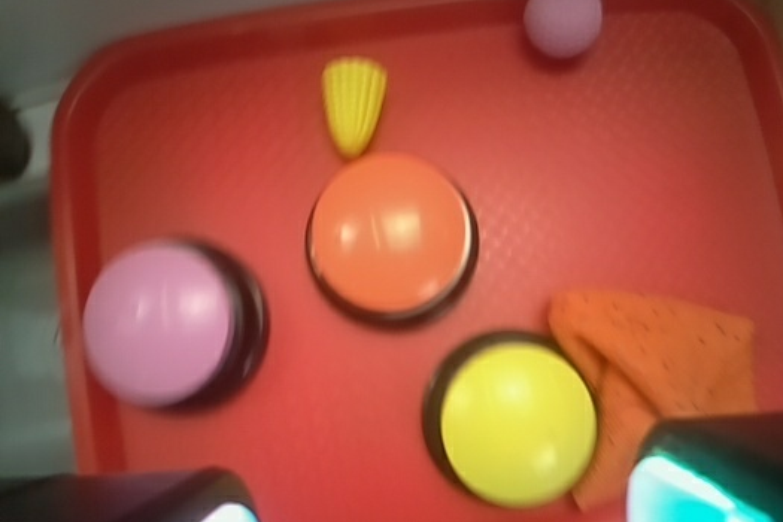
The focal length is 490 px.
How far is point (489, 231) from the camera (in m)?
0.26
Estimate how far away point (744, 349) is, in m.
0.25
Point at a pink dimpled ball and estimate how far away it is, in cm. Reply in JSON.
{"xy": [564, 9], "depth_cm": 24.1}
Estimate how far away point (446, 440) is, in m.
0.22
